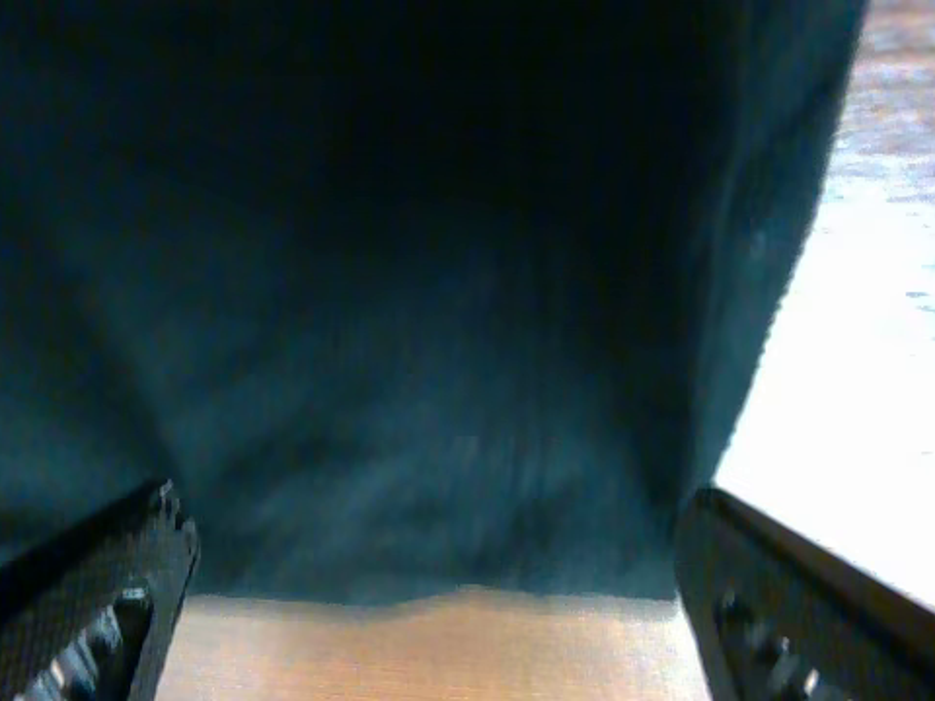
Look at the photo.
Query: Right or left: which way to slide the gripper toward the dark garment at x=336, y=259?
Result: left
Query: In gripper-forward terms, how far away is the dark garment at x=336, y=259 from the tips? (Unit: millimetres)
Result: 9 mm
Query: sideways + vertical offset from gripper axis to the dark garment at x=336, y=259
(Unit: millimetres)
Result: 13 mm to the left, then 47 mm up
